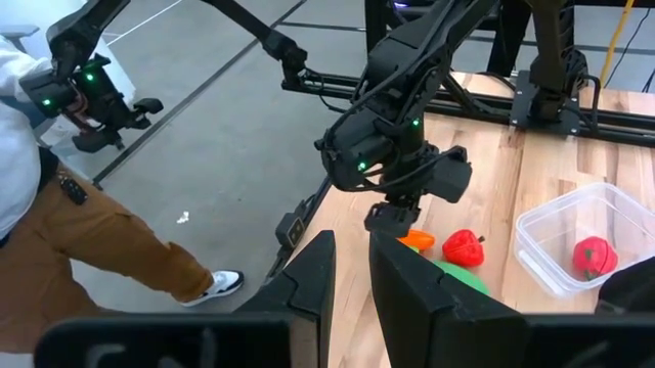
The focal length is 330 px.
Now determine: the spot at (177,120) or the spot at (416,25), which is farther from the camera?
spot at (177,120)
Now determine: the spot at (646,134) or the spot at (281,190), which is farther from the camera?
spot at (281,190)
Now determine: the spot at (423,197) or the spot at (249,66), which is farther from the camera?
spot at (249,66)
